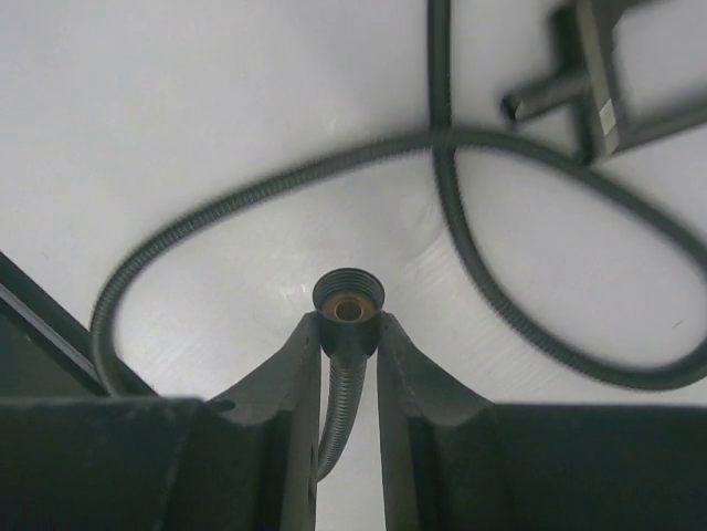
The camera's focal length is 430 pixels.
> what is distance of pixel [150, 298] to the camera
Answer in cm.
approx. 30.2 centimetres
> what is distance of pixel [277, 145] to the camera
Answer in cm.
approx. 26.7 centimetres
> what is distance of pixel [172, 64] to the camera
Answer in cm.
approx. 25.7 centimetres
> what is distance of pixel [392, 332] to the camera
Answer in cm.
approx. 12.3 centimetres
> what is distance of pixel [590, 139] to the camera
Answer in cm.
approx. 23.6 centimetres
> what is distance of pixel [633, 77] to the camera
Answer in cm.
approx. 24.4 centimetres
